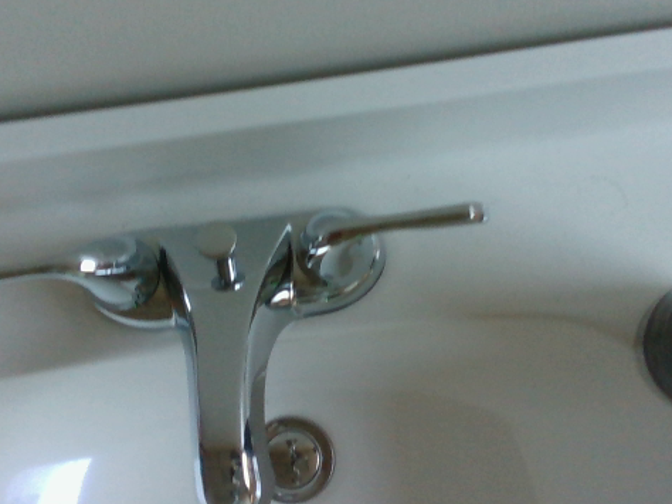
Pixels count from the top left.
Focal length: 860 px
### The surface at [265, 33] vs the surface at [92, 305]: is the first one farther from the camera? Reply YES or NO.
NO

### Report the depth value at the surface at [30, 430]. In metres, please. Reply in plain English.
The camera depth at the surface at [30, 430] is 0.408 meters.

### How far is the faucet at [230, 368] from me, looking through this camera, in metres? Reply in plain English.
The camera's distance to the faucet at [230, 368] comes out to 0.352 meters.

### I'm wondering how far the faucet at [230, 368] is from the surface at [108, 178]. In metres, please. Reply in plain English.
The vector from the surface at [108, 178] to the faucet at [230, 368] has a length of 0.116 meters.

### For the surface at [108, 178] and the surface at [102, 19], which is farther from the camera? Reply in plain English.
Depth comparison of the surface at [108, 178] and the surface at [102, 19]: the farther is the surface at [108, 178].

